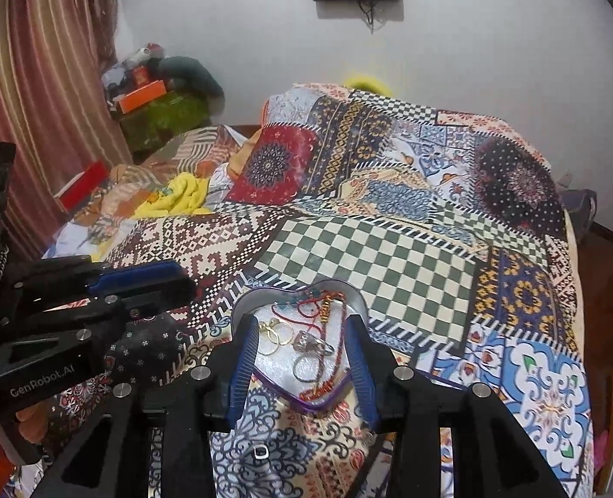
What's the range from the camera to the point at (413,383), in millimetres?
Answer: 71 mm
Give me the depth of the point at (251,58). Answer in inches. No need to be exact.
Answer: 47 in
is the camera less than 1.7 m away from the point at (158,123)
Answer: yes
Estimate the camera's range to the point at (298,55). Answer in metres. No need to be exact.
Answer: 1.12 m
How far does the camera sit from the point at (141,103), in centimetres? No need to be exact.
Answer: 111 cm
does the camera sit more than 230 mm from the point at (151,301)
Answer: no
